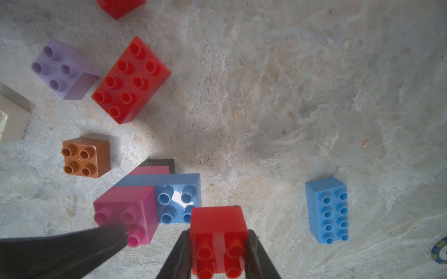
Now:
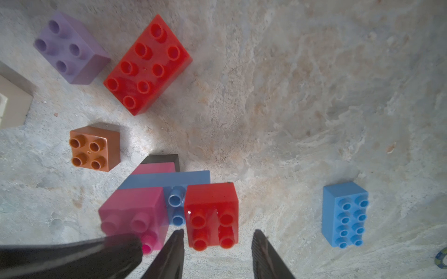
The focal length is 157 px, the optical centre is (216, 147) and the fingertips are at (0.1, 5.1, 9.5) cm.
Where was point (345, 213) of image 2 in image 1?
[327, 207]
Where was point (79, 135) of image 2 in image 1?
[70, 144]
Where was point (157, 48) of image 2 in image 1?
[137, 64]
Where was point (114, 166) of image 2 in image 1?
[104, 173]
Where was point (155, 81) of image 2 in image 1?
[137, 92]
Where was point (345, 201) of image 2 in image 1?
[324, 195]
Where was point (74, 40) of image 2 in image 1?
[65, 61]
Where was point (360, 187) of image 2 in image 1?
[340, 182]
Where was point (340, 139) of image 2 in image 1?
[314, 135]
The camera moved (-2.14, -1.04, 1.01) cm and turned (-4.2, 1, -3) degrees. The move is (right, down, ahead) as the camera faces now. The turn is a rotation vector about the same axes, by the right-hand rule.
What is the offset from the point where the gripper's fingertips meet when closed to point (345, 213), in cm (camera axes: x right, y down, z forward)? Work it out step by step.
Match in image 1: (327, 207)
Lens distortion: small
Corrected for the turn = (327, 207) rotated by (4.2, -1, 3) degrees = (317, 199)
Disparity in x = 317 - 345 = -28 px
Pixels from centre = 317 - 216 = 101 px
Depth = (focal length · move right - pixels from centre · move ahead) / disparity = (157 · (-2.14) - 101 · 1.01) / (-28) = (-335.98 - 102.01) / (-28) = -437.99 / (-28) = 15.6 cm
Right of the camera ≈ 12.8 cm
Down from the camera ≈ 6.1 cm
Offset = (right, down, depth) - fingertips = (12.8, 6.1, 15.6) - (0.1, 5.1, 9.5) = (12.7, 1.0, 6.1) cm
Would closing now pinch that exact spot? no
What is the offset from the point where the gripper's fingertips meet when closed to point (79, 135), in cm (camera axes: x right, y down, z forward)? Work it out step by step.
Match in image 1: (70, 144)
Lens distortion: small
Corrected for the turn = (70, 144) rotated by (4.2, -1, 3) degrees = (65, 124)
Disparity in x = 65 - 79 = -14 px
Pixels from centre = 65 - 216 = -151 px
Depth = (focal length · move right - pixels from centre · move ahead) / disparity = (157 · (-2.14) - (-151) · 1.01) / (-14) = (-335.98 - (-152.51)) / (-14) = -183.47 / (-14) = 13.1 cm
Right of the camera = (x - centre x) · depth / focal length = (79 - 216) · 13.1 / 157 = -11.4 cm
Down from the camera = (y - centre y) · depth / focal length = (135 - 147) · 13.1 / 157 = -1.0 cm
Offset = (right, down, depth) - fingertips = (-11.4, -1.0, 13.1) - (0.1, 5.1, 9.5) = (-11.5, -6.1, 3.6) cm
Would closing now pinch that exact spot? no
